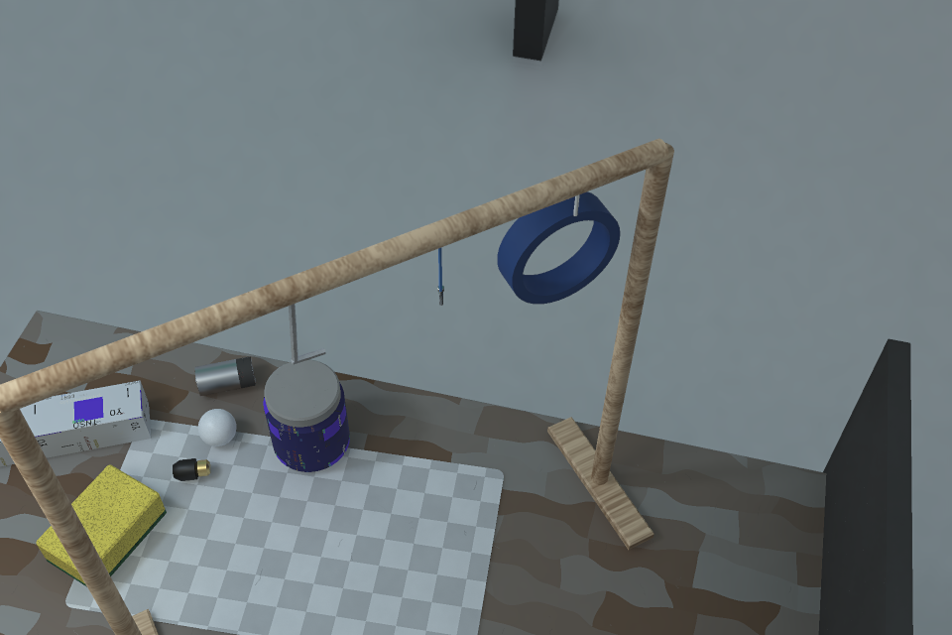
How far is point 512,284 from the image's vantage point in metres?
0.828

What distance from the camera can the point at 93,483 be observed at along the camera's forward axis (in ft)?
3.633

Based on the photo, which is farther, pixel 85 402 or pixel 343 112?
pixel 343 112

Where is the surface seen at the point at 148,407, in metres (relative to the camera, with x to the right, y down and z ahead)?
(-0.357, 0.098, 1.206)

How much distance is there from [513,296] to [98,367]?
1.811m

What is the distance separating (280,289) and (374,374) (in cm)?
161.5

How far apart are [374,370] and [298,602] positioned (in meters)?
1.254

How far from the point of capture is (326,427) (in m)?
1.107

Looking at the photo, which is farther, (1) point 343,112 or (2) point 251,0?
(2) point 251,0

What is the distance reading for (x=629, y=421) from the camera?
7.354ft

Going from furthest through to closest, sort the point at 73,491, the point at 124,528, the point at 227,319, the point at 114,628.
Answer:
the point at 73,491, the point at 124,528, the point at 114,628, the point at 227,319

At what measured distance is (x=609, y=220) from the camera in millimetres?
828

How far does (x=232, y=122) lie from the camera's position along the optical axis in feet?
9.182

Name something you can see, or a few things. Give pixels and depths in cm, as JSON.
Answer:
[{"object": "plug", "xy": [190, 469], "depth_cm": 114.0}, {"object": "jar", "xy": [306, 416], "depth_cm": 108.9}]

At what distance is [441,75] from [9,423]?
93.71 inches

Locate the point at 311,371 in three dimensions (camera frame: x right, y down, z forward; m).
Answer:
(-0.167, 0.055, 1.124)

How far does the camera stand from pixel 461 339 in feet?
7.769

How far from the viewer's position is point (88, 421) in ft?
3.768
